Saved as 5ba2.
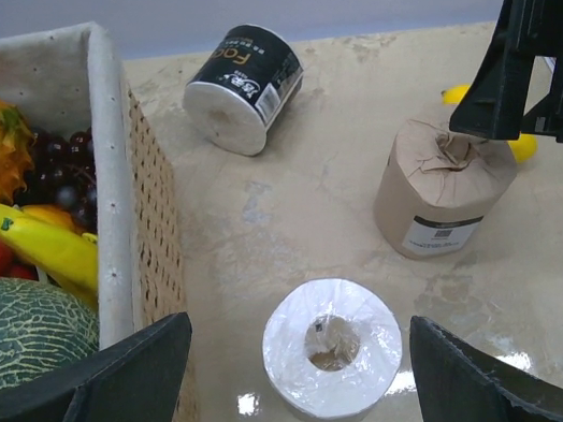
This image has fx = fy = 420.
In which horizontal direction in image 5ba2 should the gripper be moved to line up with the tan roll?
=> right
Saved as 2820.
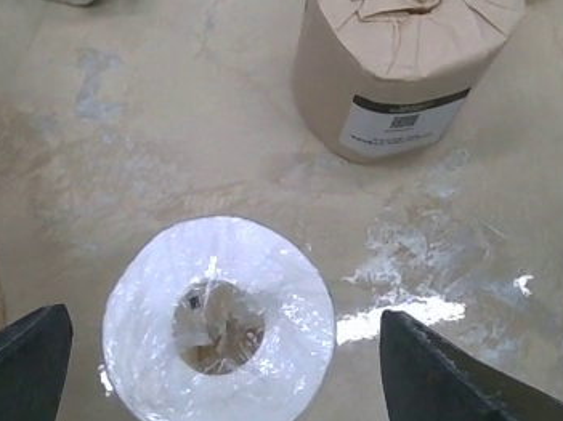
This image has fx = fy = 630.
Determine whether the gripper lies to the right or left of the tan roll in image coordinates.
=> left
